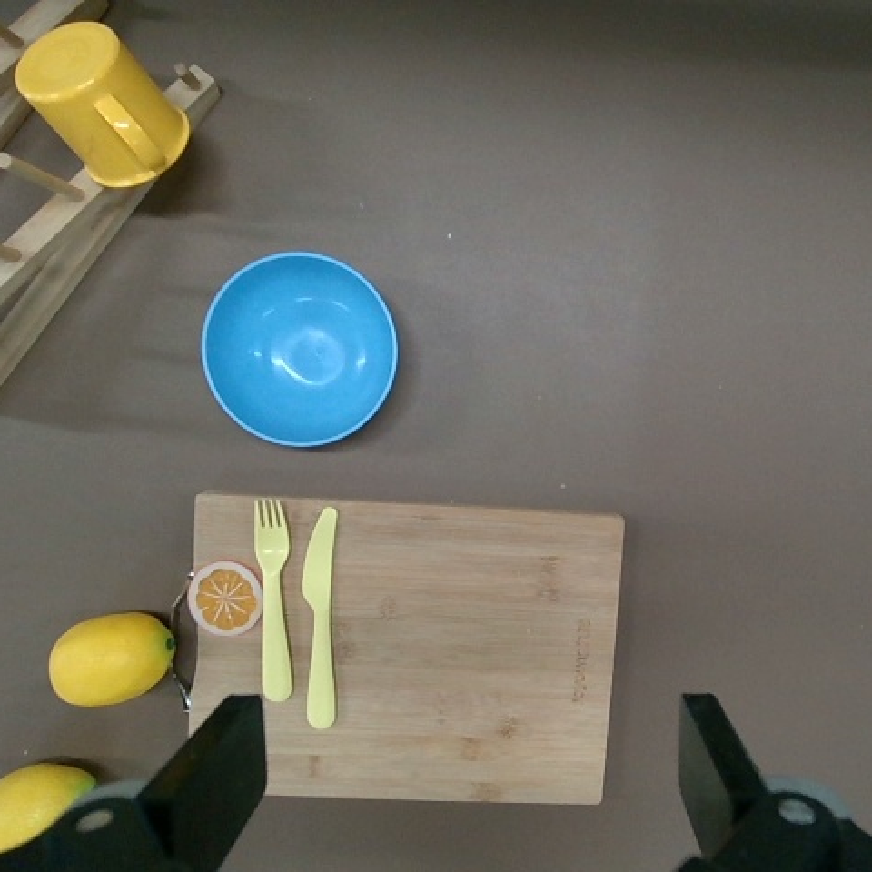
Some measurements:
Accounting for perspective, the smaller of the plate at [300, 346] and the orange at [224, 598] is the orange.
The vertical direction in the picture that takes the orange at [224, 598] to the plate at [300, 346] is up.
